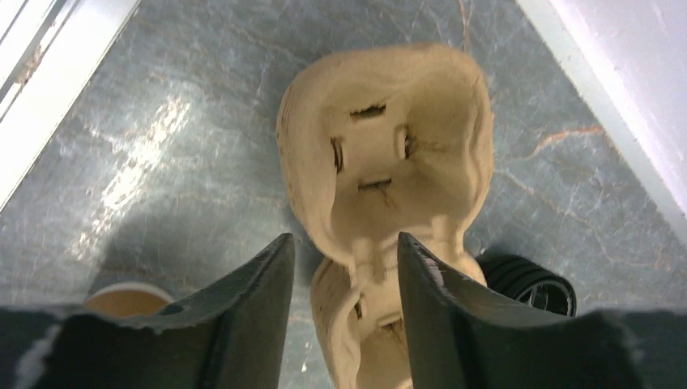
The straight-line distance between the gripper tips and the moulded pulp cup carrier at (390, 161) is 7.9 centimeters.
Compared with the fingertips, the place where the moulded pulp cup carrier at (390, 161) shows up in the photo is higher.
